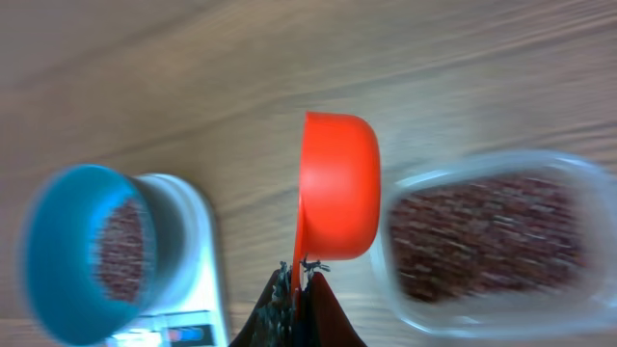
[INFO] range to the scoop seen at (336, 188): 4.1 inches
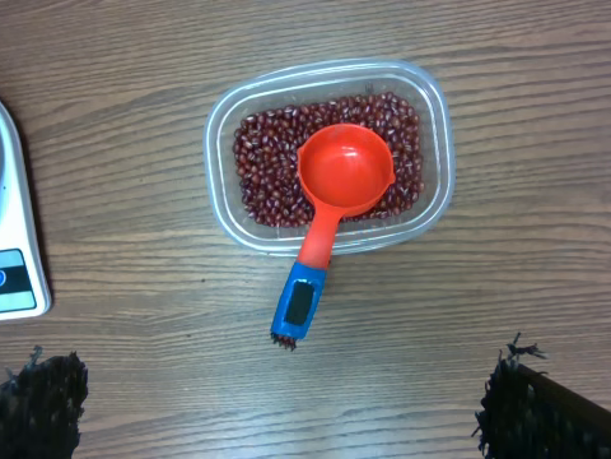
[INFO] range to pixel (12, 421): 2.7 inches
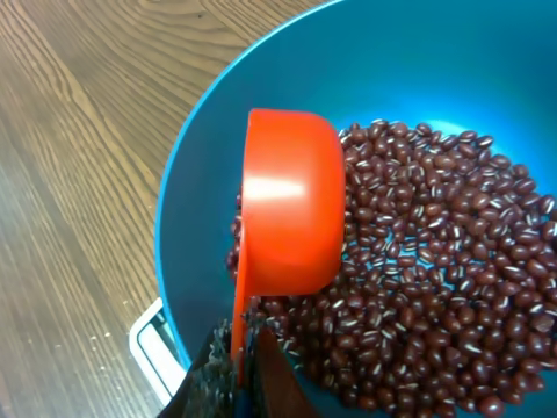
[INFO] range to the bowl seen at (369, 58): 6.5 inches
